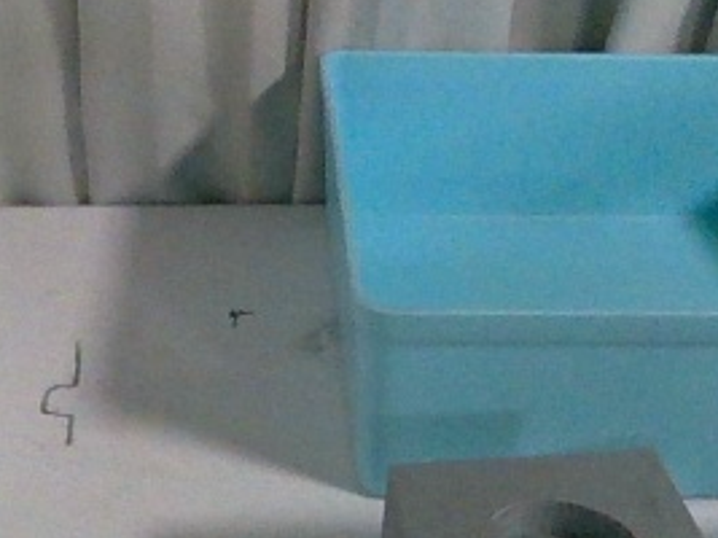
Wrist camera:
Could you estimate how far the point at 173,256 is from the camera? 58.6 centimeters.
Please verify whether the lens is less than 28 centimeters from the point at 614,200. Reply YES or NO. NO.
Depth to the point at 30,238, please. 59.2 centimeters.
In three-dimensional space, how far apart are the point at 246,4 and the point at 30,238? 17.9 centimeters.
